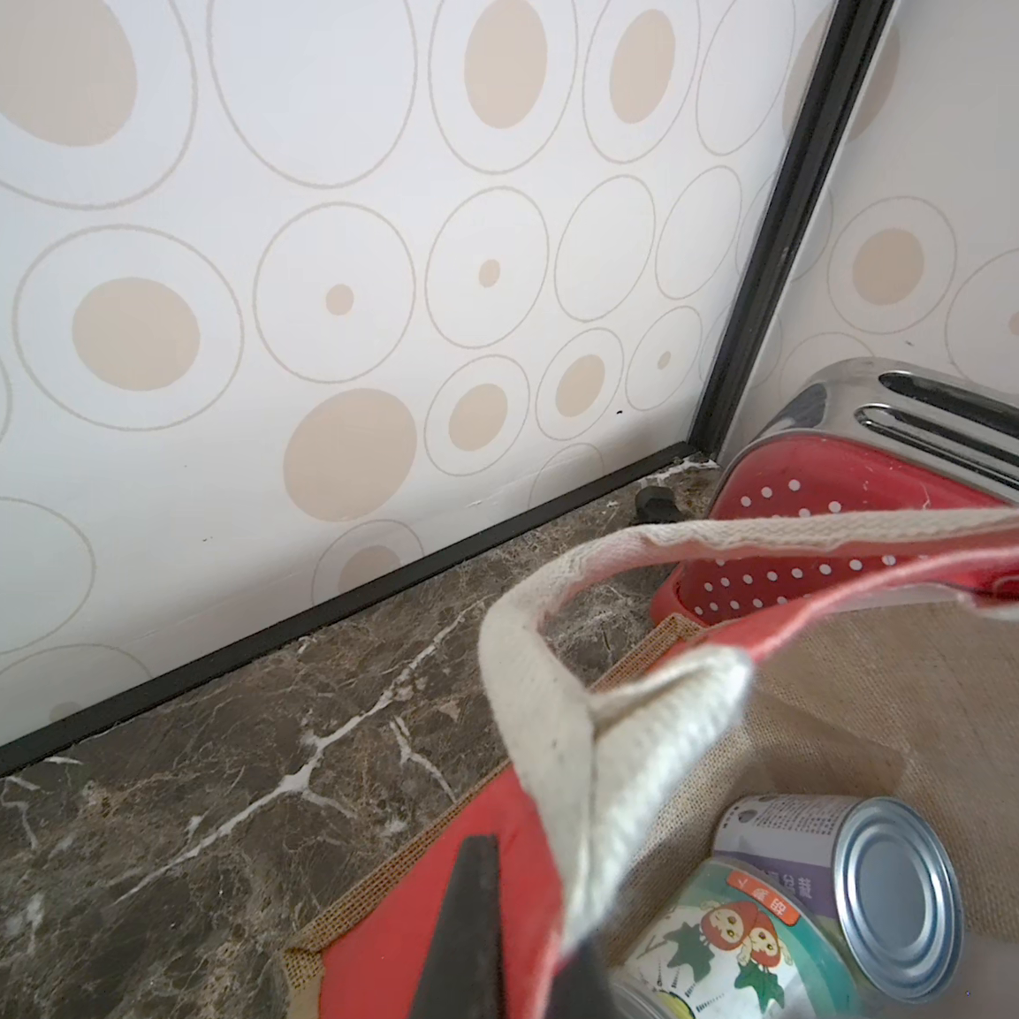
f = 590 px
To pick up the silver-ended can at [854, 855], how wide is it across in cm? About 6.1 cm, judging by the image.
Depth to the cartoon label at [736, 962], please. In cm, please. About 24.2 cm from the camera.
